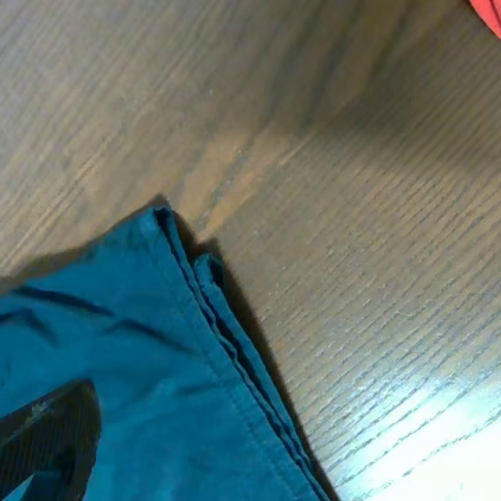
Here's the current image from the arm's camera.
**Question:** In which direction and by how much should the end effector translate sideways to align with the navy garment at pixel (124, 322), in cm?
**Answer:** Left 11.1 cm.

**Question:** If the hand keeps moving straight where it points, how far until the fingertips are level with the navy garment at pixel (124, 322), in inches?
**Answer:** 5.7 in.

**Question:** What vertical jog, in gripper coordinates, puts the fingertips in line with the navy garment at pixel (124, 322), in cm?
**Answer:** Down 7.4 cm.

